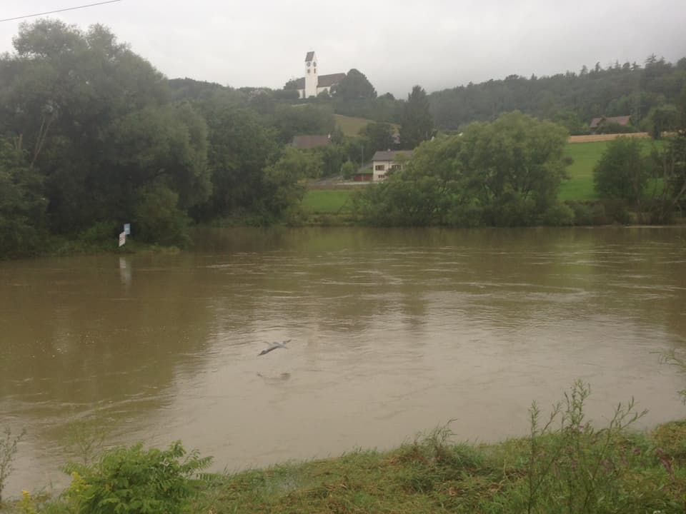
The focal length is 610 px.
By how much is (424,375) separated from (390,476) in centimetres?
424

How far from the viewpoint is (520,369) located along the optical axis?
973 centimetres

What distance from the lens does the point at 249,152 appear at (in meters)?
54.2

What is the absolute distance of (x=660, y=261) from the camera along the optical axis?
24.5 metres

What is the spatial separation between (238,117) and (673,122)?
126ft

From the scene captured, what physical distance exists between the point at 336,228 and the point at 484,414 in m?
43.9

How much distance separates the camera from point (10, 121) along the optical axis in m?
28.3

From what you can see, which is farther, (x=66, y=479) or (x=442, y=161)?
(x=442, y=161)

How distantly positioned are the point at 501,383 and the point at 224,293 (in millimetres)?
11076

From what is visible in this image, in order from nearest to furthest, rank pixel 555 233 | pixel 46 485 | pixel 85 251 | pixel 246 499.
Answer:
pixel 246 499 → pixel 46 485 → pixel 85 251 → pixel 555 233

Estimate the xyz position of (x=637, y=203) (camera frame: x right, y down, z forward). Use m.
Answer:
(24.14, -4.42, 50.25)

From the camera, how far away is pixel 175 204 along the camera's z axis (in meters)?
31.6

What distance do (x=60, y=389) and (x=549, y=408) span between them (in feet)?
23.2

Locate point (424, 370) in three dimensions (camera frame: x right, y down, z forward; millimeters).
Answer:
(1300, 1816, 9836)

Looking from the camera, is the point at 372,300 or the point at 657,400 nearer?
the point at 657,400

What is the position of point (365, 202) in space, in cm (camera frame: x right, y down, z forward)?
(199, -483, 5425)

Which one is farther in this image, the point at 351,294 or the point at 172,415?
the point at 351,294

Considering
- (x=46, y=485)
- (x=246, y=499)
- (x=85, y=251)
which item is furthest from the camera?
(x=85, y=251)

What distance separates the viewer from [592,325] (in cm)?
1299

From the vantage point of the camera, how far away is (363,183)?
6981cm

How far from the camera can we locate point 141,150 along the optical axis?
96.1 feet

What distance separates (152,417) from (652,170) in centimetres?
5287

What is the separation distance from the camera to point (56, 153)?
2873 cm
